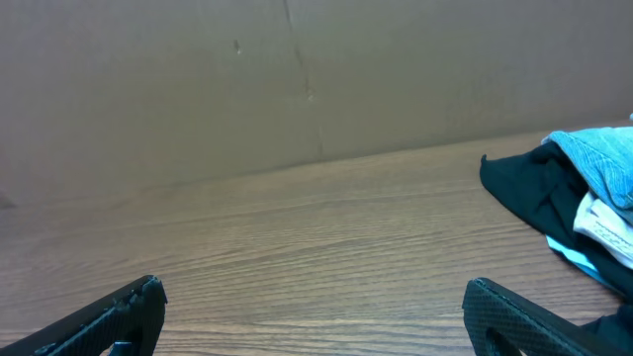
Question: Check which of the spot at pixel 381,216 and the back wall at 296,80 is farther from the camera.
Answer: the back wall at 296,80

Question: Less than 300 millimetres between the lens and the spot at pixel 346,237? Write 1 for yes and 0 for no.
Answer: 0

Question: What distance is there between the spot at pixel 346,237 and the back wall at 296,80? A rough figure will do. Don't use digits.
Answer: three hundred seven millimetres

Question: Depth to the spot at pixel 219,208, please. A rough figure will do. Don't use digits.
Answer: five hundred sixty-six millimetres

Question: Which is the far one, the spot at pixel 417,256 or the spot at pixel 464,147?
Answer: the spot at pixel 464,147

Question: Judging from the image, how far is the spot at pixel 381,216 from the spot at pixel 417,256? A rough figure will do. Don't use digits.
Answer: ninety-three millimetres

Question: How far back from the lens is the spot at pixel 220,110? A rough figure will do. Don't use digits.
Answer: six hundred fifteen millimetres

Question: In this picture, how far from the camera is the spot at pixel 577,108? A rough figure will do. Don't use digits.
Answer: five hundred forty-eight millimetres

